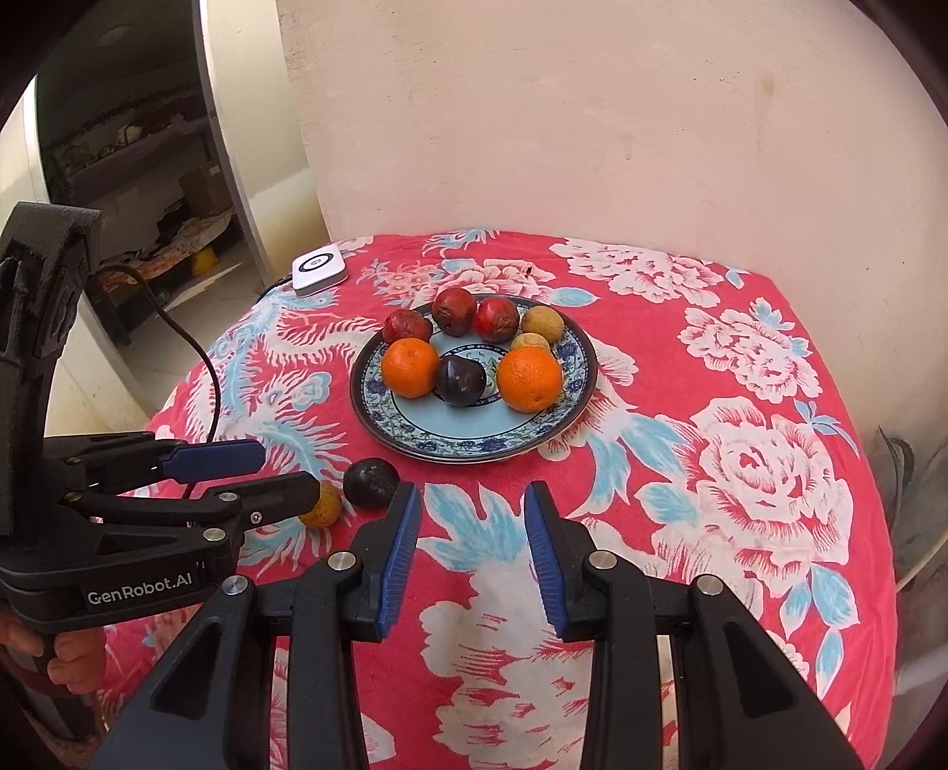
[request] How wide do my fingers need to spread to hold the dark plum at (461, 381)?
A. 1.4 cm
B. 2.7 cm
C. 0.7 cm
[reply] B
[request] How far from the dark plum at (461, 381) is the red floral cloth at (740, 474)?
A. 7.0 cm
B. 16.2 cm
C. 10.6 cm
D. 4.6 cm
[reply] B
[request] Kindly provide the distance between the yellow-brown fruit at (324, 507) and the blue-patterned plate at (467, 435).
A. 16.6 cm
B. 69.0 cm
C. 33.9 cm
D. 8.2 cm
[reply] D
